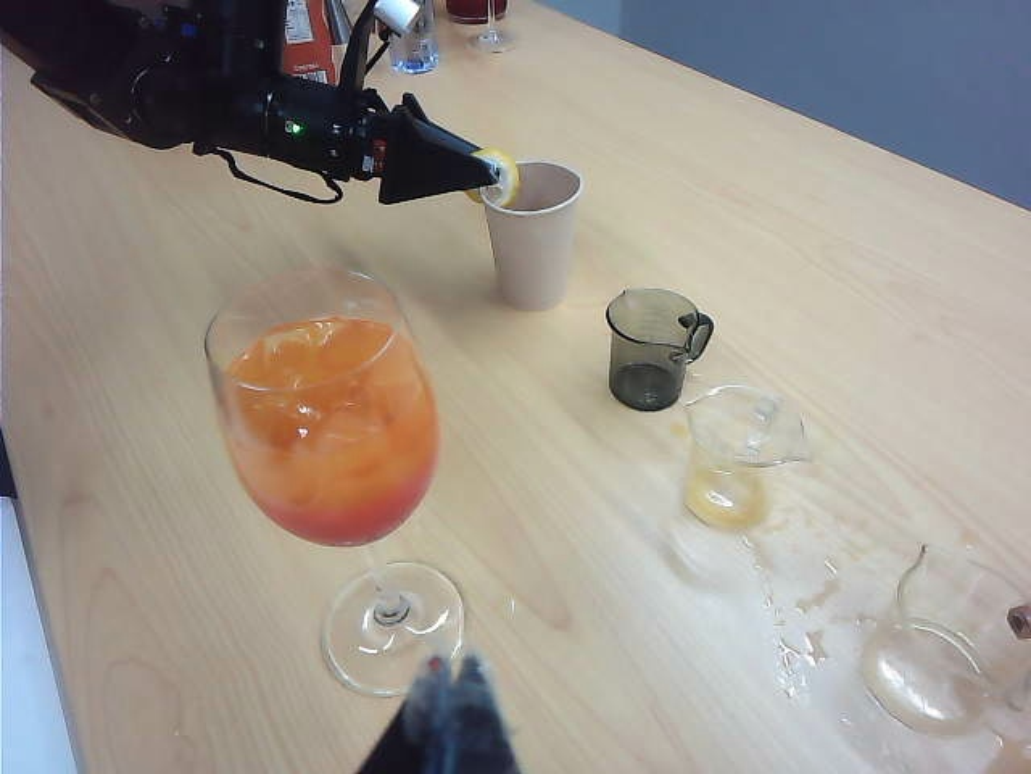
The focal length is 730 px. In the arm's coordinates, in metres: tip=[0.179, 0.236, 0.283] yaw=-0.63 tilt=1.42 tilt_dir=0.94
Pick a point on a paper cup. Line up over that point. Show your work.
Paper cup: at (532, 229)
Where the gripper would land: below the picture
Gap right in the picture ≈ 0.004 m
Gap up in the picture ≈ 0.407 m
Picture right, in the arm's axes = (cos(yaw), sin(yaw)) = (cos(-0.63), sin(-0.63)) = (0.808, -0.589)
Picture up, in the arm's axes = (-sin(yaw), cos(yaw)) = (0.589, 0.808)
Move = gap right × picture right + gap up × picture up = 0.004 × (0.808, -0.589) + 0.407 × (0.589, 0.808) = (0.243, 0.326) m
New position = tip + move = (0.179, 0.236) + (0.243, 0.326) = (0.422, 0.562) m
Distance to move = √(0.243² + 0.326²) = 0.407 m
Lined up already (within 0.02 m)? 0.407 ≥ 0.02, so no
